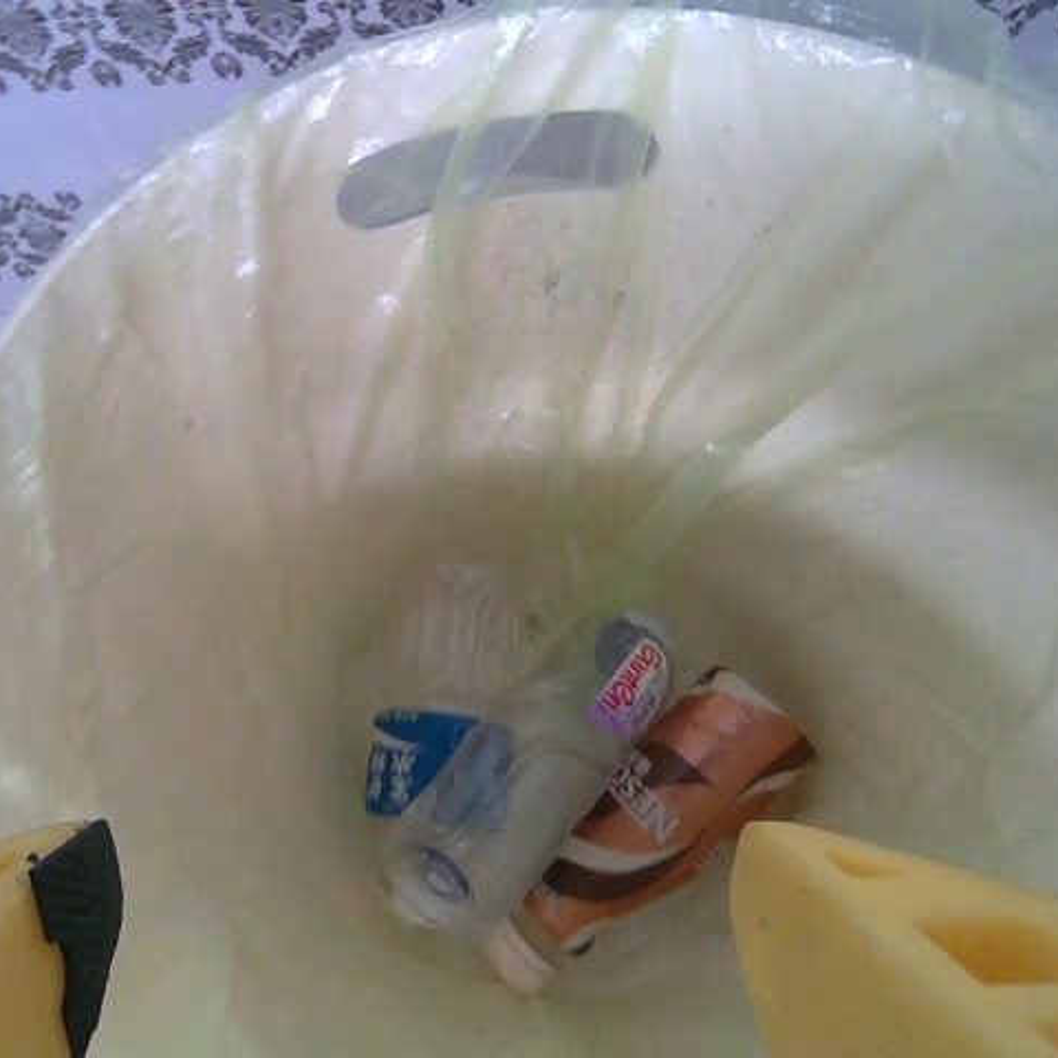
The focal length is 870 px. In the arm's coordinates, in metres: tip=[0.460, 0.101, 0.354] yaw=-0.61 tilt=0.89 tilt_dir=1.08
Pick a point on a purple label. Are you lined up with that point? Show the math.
Purple label: at (631, 677)
Where the gripper would land if it went straight down: (526, 917)
Error right in the picture: about 0.053 m
Error up in the picture: about 0.099 m
Picture right, in the arm's axes = (cos(yaw), sin(yaw)) = (cos(-0.61), sin(-0.61)) = (0.820, -0.573)
Picture up, in the arm's axes = (-sin(yaw), cos(yaw)) = (0.573, 0.820)
Move = error right * picture right + error up * picture up = 0.053 * (0.820, -0.573) + 0.099 * (0.573, 0.820) = (0.100, 0.051) m
Goal = tip + move = (0.460, 0.101) + (0.100, 0.051) = (0.560, 0.152) m
Distance to move = sqrt(0.100^2 + 0.051^2) = 0.112 m
Lined up (within 0.02 m)? 0.112 >= 0.02, so no
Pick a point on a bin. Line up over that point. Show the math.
Bin: at (267, 400)
Where the gripper would land if it went straight down: (526, 917)
Error right in the picture: about -0.066 m
Error up in the picture: about 0.145 m
Picture right, in the arm's axes = (cos(yaw), sin(yaw)) = (cos(-0.61), sin(-0.61)) = (0.820, -0.573)
Picture up, in the arm's axes = (-sin(yaw), cos(yaw)) = (0.573, 0.820)
Move = error right * picture right + error up * picture up = -0.066 * (0.820, -0.573) + 0.145 * (0.573, 0.820) = (0.029, 0.157) m
Goal = tip + move = (0.460, 0.101) + (0.029, 0.157) = (0.489, 0.258) m
Distance to move = sqrt(0.029^2 + 0.157^2) = 0.160 m
Lined up before the move (within 0.02 m)? 0.160 >= 0.02, so no
